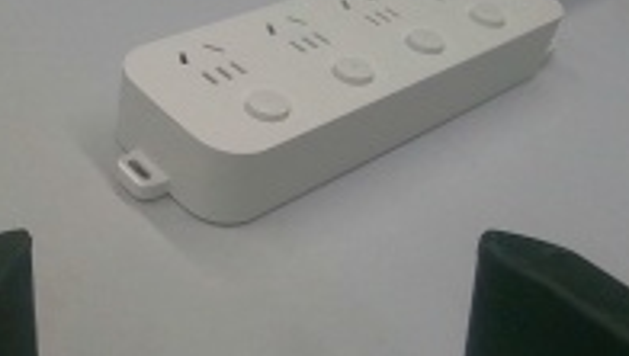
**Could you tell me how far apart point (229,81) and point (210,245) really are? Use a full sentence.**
Measured in 3D, the distance from point (229,81) to point (210,245) is 57 millimeters.

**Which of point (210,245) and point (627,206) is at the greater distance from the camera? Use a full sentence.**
Depth comparison of point (210,245) and point (627,206): the farther is point (627,206).

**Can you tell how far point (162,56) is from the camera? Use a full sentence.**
Point (162,56) has a depth from the camera of 242 millimeters.

